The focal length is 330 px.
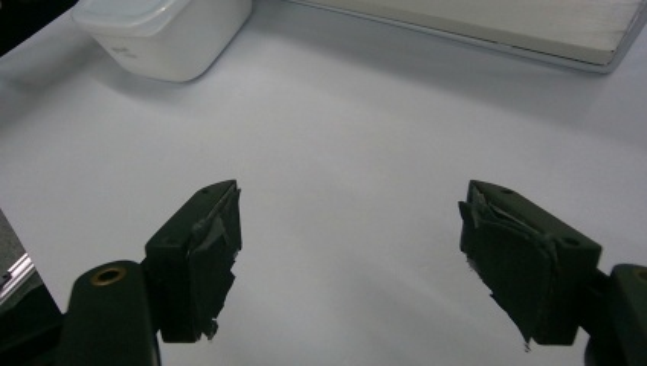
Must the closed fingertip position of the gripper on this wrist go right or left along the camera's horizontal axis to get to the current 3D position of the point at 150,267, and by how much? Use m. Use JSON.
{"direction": "left", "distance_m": 0.045}

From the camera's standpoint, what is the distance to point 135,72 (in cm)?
30.2

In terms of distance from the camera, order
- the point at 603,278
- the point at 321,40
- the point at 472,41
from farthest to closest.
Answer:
the point at 321,40, the point at 472,41, the point at 603,278

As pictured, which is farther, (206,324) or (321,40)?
(321,40)

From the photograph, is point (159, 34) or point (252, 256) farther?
point (159, 34)

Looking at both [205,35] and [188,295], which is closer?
[188,295]

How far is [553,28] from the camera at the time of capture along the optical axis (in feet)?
0.654

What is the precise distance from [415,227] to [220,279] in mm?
119

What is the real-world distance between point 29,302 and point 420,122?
0.898 ft

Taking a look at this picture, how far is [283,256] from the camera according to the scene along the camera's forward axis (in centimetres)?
18.6

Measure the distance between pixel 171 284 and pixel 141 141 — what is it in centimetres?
23.4

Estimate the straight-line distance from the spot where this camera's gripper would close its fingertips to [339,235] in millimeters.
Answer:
76

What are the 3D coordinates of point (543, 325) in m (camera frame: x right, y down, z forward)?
(0.046, 0.030, 0.069)

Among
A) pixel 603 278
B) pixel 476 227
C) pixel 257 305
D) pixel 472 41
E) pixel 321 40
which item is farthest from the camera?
pixel 321 40

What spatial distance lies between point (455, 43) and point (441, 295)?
174 mm

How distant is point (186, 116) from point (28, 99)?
0.209m

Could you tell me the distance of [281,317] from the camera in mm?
170

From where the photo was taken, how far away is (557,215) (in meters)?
0.161

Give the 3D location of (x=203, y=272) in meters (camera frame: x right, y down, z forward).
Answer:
(-0.027, 0.020, 0.074)

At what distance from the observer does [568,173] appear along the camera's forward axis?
0.170 metres

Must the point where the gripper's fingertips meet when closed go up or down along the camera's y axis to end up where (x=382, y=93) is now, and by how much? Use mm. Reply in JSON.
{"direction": "up", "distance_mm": 68}

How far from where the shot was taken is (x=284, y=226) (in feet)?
0.643

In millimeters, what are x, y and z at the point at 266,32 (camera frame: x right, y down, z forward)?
(-51, -135, 298)

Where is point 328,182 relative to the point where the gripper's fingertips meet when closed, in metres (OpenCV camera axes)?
(-0.005, -0.007, 0.091)

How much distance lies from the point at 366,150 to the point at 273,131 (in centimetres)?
7.0

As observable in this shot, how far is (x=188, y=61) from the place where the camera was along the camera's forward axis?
0.892 feet

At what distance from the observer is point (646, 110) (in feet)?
0.577
